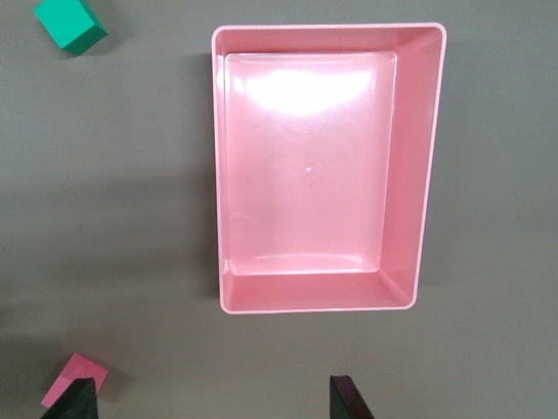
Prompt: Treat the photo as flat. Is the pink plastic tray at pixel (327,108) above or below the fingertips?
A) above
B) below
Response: A) above

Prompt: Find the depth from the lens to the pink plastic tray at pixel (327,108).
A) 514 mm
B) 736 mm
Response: A) 514 mm

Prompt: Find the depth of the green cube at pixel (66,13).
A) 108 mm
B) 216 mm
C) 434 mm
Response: C) 434 mm

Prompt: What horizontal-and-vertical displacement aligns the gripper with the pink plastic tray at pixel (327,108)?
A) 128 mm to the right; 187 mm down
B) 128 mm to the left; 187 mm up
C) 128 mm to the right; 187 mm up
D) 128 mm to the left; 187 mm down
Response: C) 128 mm to the right; 187 mm up

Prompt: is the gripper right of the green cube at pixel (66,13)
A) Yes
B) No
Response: A) Yes

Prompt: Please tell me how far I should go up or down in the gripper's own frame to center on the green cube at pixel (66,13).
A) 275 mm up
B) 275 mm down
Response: A) 275 mm up

